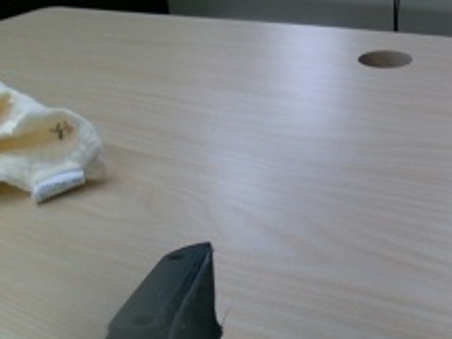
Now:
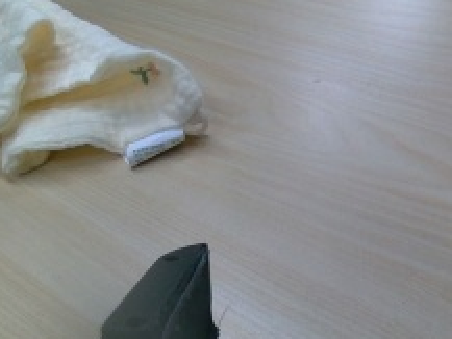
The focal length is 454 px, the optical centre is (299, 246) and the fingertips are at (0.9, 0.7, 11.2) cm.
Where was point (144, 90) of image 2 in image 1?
[58, 143]
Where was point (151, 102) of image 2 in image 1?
[61, 152]
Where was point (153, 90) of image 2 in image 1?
[65, 142]
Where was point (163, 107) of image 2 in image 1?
[70, 154]
